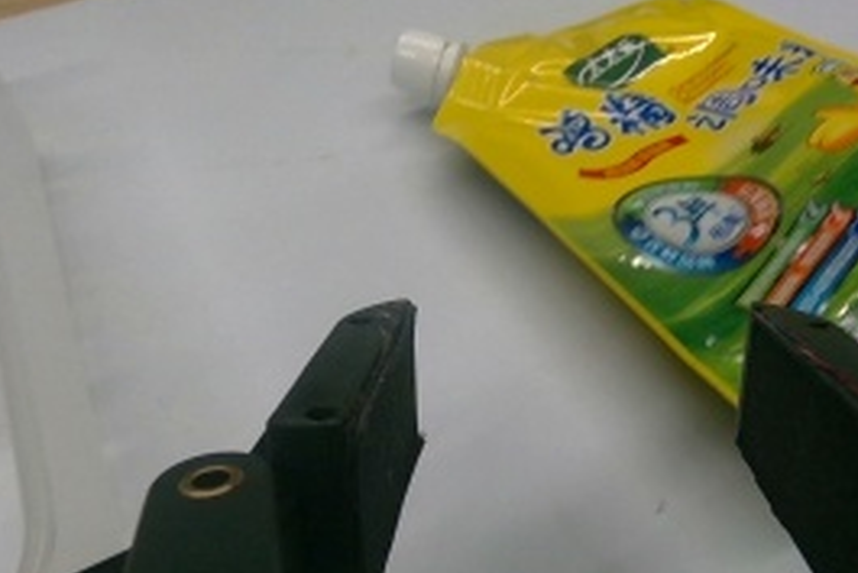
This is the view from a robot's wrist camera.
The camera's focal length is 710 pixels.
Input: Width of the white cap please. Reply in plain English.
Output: 2.1 cm, roughly.
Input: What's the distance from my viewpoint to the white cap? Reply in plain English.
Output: 22.6 cm, roughly.
